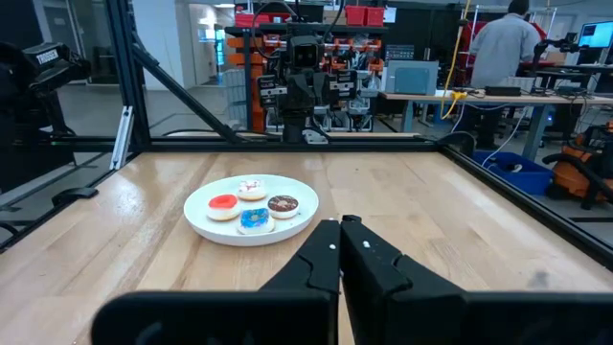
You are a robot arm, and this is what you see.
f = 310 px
the camera and the surface at x=29, y=39 less than 3.7 meters apart? Reply YES or NO. YES
If I'm looking through this camera, how far away is the surface at x=533, y=289? about 0.32 meters
Please determine how far apart the surface at x=256, y=114 and the surface at x=27, y=94 are. about 1.73 meters
Which one is less deep in the scene, the surface at x=559, y=32 or the surface at x=27, y=94? the surface at x=27, y=94
How big is the depth gap between the surface at x=368, y=121 and the surface at x=478, y=181? about 1.65 meters
I'd like the distance from the camera to the surface at x=256, y=114. about 2.31 meters
distance the surface at x=478, y=181 and the surface at x=559, y=32 about 4.89 meters
